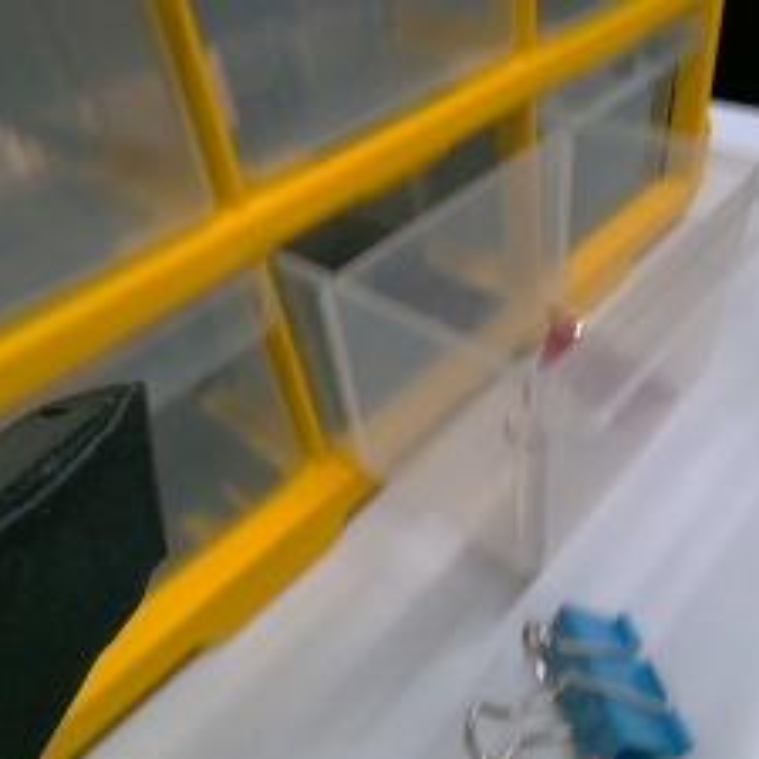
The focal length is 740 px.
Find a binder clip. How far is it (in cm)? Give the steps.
Position in the image: (602, 683)
Endpoints: (578, 608), (578, 750)
Apparent size = 750 - 608 = 142 px
True size ~ 3.7 cm
Distance = focal length * true size / apparent size = 740 * 3.7 / 142 = 19.3 cm
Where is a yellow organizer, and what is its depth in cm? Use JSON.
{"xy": [48, 210], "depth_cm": 14.8}
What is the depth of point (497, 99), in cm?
23.8
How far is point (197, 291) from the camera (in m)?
0.177
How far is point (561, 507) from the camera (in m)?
0.204
